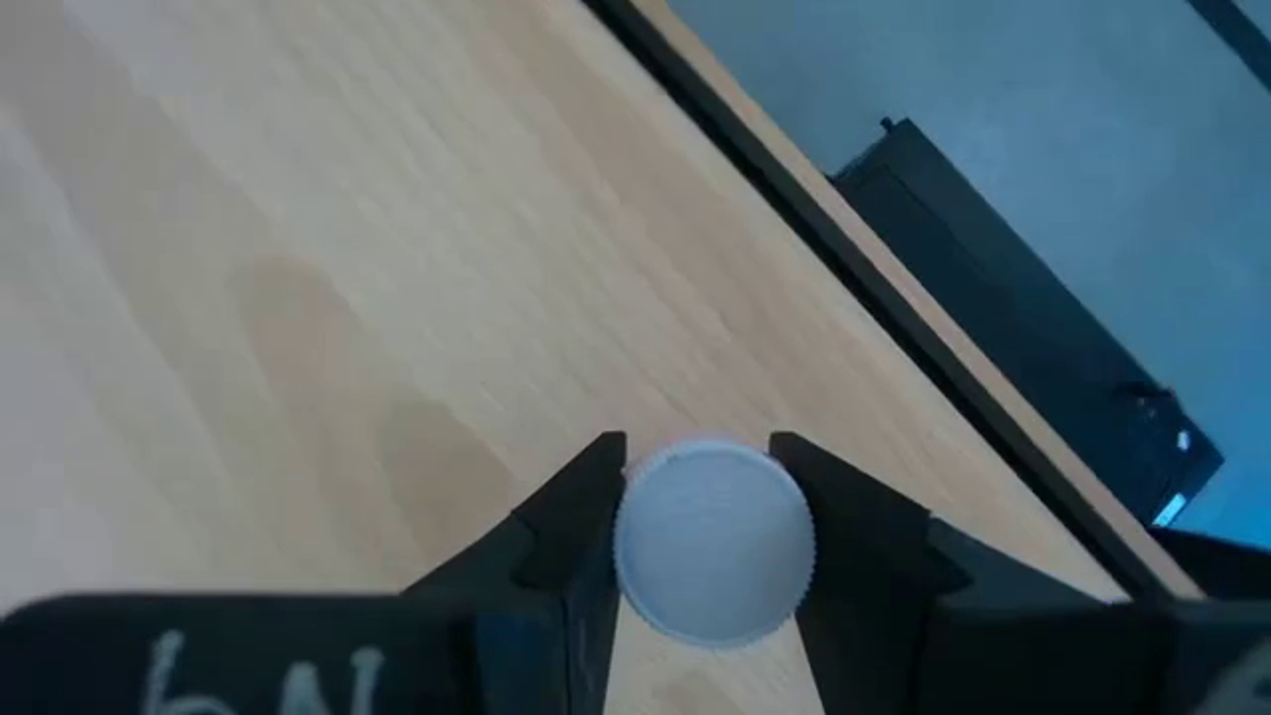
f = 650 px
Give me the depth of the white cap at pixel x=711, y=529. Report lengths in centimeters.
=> Around 8.5 cm.
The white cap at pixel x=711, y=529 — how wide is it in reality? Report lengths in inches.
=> 1.0 in, roughly.
